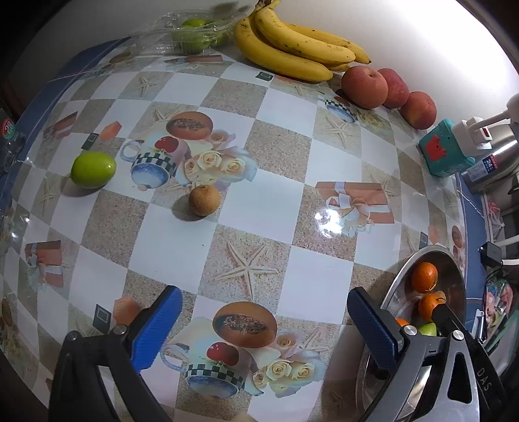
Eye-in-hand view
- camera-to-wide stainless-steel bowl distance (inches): 7.1
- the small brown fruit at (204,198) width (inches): 1.0
